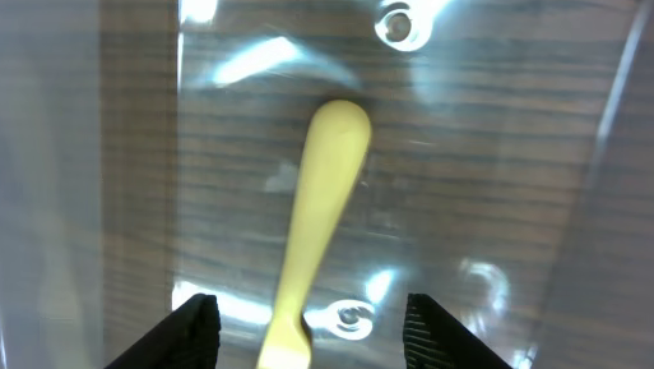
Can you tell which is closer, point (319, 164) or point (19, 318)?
point (319, 164)

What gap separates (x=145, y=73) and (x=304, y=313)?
12.0 cm

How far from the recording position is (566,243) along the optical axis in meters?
0.17

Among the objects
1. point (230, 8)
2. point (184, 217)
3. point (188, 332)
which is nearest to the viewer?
point (188, 332)

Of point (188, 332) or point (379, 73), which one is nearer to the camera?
point (188, 332)

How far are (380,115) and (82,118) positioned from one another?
0.390ft

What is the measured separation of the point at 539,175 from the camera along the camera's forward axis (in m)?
0.16

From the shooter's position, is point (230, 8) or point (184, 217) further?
point (184, 217)

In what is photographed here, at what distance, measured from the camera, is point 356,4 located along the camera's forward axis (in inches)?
5.65

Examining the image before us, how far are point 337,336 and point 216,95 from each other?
0.12 metres

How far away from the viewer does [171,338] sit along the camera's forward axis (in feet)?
0.23

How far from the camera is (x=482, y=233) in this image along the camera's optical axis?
0.563ft

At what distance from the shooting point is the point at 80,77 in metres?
0.15

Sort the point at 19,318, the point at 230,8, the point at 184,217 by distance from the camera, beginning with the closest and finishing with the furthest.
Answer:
the point at 230,8, the point at 184,217, the point at 19,318

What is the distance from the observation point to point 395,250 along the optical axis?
0.17 meters

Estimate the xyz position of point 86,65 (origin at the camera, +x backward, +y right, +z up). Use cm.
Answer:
(-15.3, -9.4, 4.6)

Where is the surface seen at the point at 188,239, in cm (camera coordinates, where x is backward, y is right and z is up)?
(-17.6, -6.0, -2.3)

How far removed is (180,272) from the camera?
181 millimetres

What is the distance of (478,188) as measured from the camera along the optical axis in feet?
0.54

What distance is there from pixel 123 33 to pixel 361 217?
0.12 meters

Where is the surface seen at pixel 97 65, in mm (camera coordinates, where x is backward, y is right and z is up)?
(-153, -89, 46)

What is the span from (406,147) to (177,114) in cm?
9.0

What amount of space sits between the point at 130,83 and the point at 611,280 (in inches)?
8.23
